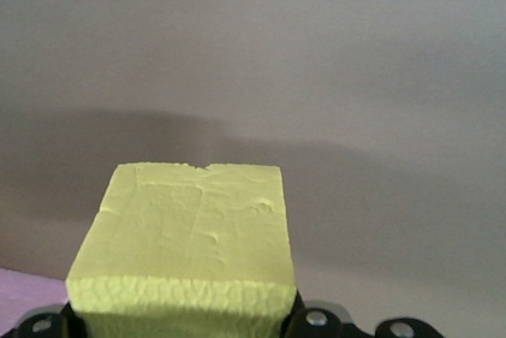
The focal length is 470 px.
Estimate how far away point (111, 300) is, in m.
0.116
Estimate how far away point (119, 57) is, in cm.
22.8
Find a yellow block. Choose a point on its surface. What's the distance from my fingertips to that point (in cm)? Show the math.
Where the fingertips would meet: pixel (192, 273), depth ≈ 16.4 cm
Yellow block: pixel (180, 279), depth ≈ 11.4 cm
Ahead = object depth − fingertip depth = 11.4 − 16.4 = -5.0 cm
Right of the fingertips ≈ 0.1 cm
Down from the fingertips ≈ -1.7 cm
Straight-line distance = √(ahead² + right² + down²) = √((-5.0)² + 0.1² + (-1.7)²) = 5.3 cm
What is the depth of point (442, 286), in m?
0.268
